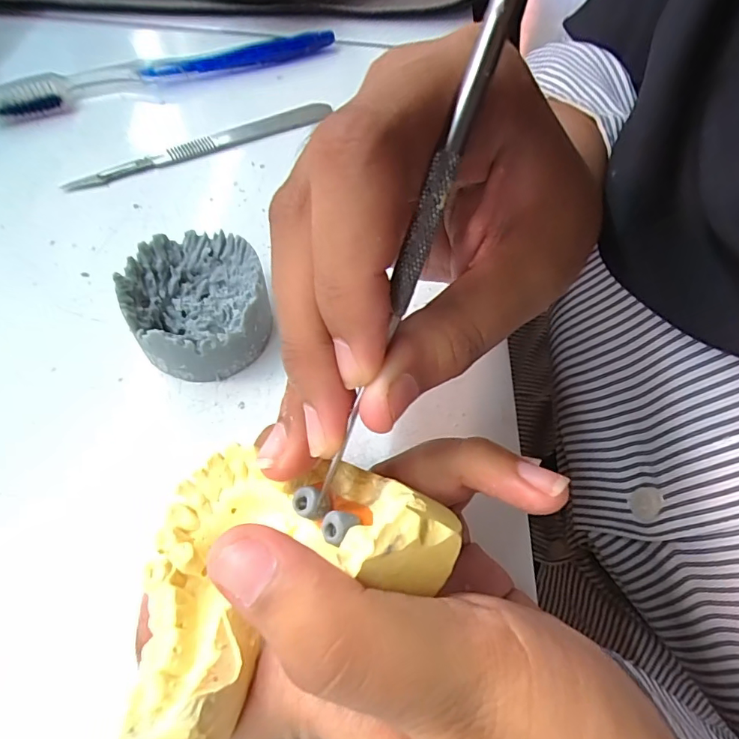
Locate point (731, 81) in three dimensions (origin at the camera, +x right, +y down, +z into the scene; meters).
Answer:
(0.106, -0.084, 0.143)

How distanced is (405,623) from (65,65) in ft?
1.378

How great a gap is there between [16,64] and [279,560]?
1.361 feet

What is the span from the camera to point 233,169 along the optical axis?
244 millimetres

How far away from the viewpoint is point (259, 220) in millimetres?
227

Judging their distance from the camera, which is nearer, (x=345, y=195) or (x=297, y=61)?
(x=345, y=195)

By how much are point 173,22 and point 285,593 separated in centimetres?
35.7

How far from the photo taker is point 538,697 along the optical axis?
83mm

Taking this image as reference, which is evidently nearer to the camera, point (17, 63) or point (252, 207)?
point (252, 207)

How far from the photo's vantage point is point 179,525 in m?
0.121

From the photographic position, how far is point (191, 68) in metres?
0.272

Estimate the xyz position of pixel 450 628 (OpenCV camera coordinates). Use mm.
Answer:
(14, 46, 86)

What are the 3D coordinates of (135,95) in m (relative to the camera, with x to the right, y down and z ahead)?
(-0.131, -0.153, 0.272)

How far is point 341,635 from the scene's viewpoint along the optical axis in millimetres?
76

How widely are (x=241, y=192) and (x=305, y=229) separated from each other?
0.158 metres

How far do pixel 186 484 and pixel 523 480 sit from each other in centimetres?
8.2

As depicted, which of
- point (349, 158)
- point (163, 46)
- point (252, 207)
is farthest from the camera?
point (163, 46)

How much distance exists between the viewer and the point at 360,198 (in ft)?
0.261

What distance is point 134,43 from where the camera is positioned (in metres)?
0.321

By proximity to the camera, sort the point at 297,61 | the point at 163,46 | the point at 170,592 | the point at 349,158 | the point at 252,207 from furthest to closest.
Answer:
the point at 163,46 > the point at 297,61 > the point at 252,207 > the point at 170,592 > the point at 349,158

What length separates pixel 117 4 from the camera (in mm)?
307

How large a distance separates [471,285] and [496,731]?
0.275ft

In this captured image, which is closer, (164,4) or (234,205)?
(234,205)
